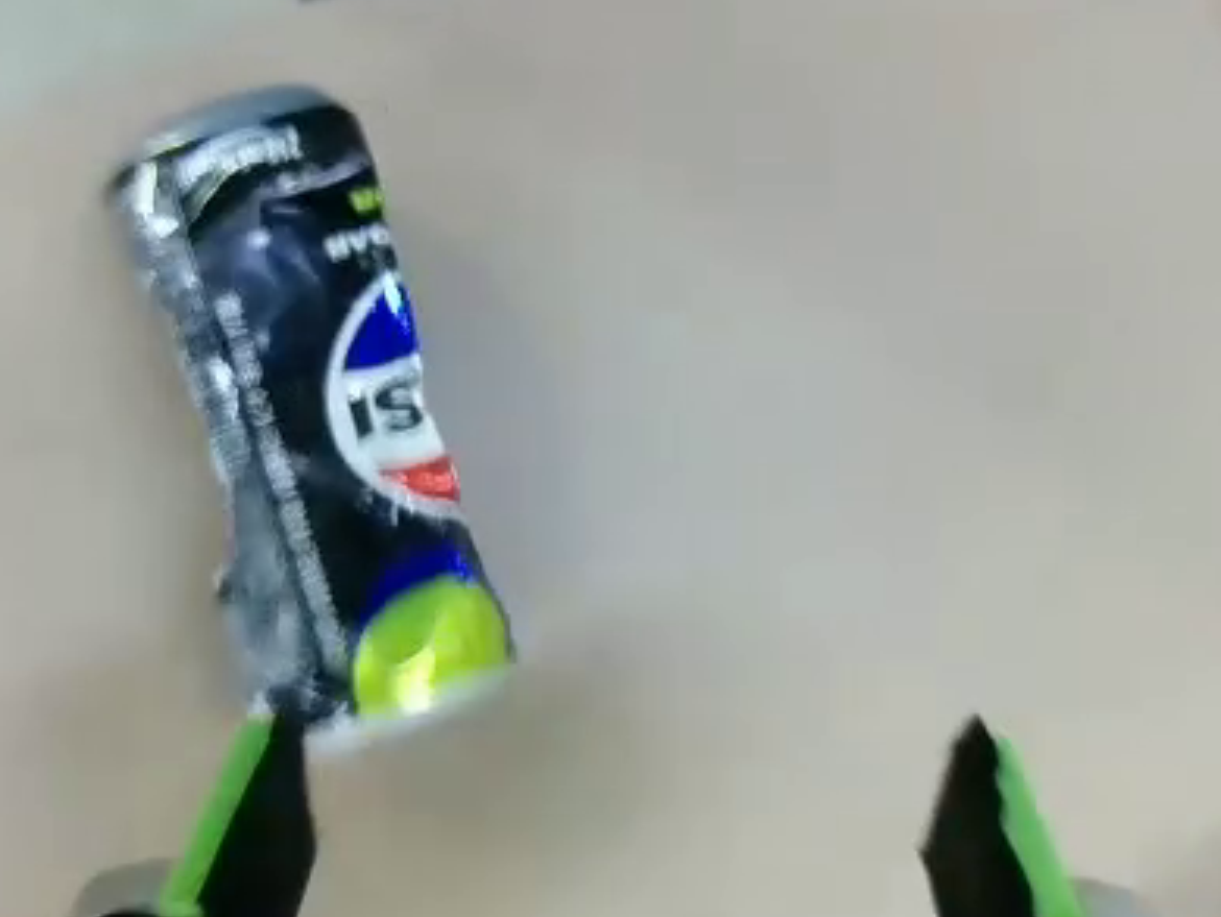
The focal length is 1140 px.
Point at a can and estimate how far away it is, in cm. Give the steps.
Position in the image: (364, 611)
Edge pixels: (216, 103), (397, 725)
Size in the image = √((397 - 216)² + (725 - 103)²) = 648 px
Physical size ≈ 11.3 cm
Distance from the camera = focal length · physical size / size in the image = 1140 · 11.3 / 648 = 19.9 cm
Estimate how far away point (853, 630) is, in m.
0.256
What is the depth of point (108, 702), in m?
0.227
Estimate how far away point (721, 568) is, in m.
0.250
